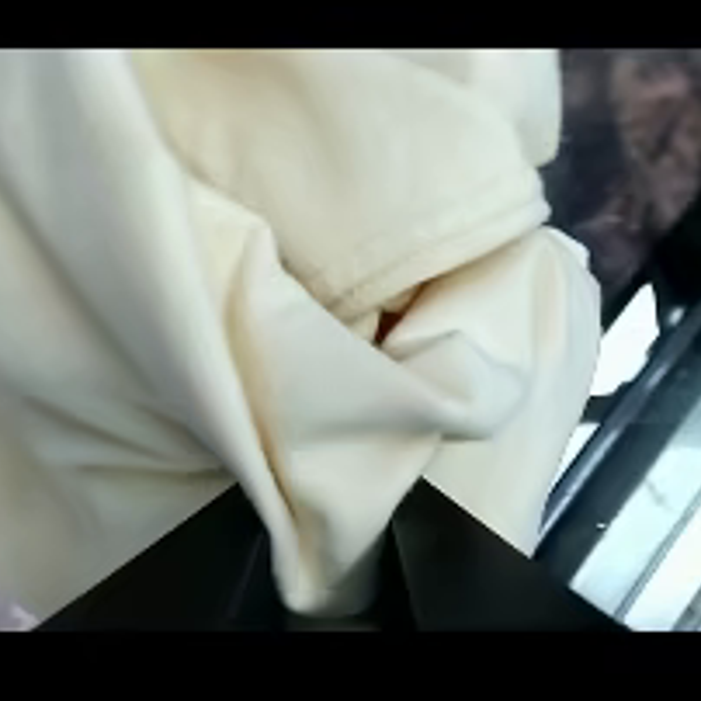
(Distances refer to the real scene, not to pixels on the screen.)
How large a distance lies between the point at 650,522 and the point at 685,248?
13.8 centimetres

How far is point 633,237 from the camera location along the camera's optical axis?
0.404 metres

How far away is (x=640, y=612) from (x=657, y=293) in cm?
16.2

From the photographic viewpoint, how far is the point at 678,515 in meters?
0.424

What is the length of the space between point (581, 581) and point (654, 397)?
0.325 ft

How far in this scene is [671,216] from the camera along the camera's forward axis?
1.351 ft

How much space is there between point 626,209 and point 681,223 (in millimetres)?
37

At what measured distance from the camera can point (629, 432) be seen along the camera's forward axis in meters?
0.421

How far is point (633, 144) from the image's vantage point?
391 millimetres

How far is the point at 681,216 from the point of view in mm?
415

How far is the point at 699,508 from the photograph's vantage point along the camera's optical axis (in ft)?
1.407

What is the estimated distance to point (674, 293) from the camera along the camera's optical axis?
0.423 meters

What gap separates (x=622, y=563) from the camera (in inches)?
16.36

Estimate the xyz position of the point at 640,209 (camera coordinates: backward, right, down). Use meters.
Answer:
(-0.402, 0.138, -0.067)

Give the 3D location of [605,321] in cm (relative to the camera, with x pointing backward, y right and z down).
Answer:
(-40.7, 12.3, -1.4)

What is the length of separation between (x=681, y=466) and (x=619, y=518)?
43 mm

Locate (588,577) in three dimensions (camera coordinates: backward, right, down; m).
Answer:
(-0.409, 0.116, 0.111)

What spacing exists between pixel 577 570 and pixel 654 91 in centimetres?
23.0
